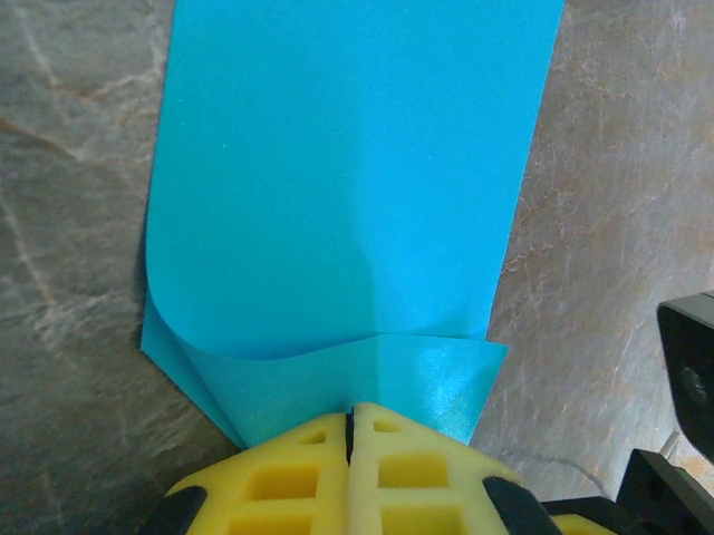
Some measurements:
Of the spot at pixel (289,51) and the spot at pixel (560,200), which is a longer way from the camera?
the spot at pixel (560,200)

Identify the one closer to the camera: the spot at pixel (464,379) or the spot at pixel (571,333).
the spot at pixel (464,379)

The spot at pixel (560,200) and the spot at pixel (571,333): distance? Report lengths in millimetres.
67mm

